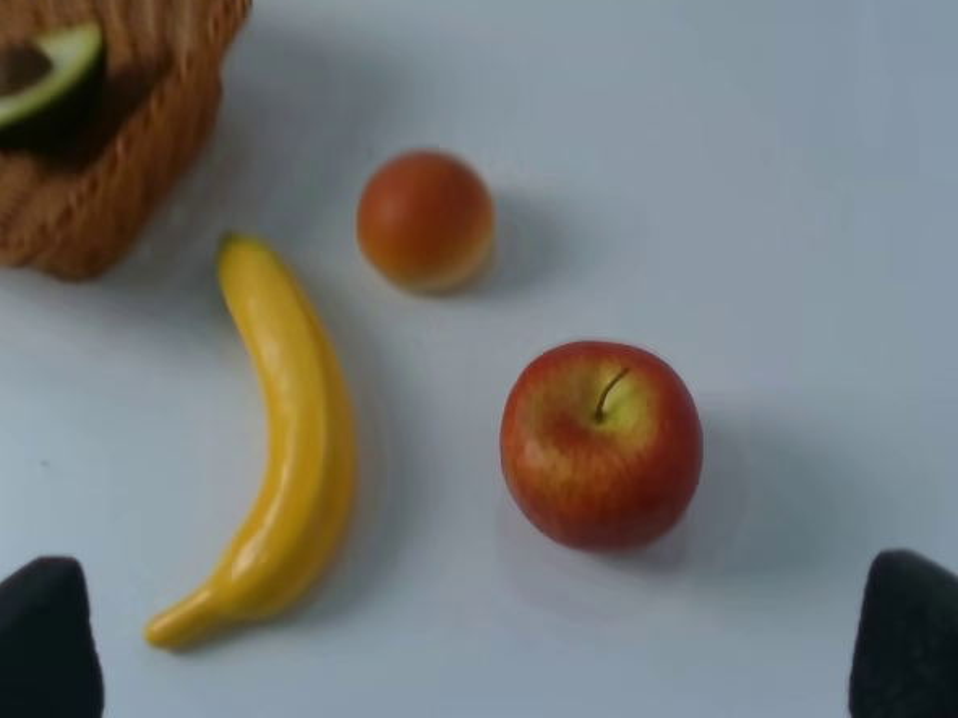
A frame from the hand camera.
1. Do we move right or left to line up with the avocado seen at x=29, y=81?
Left
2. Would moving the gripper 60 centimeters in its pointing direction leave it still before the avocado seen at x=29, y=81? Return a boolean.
False
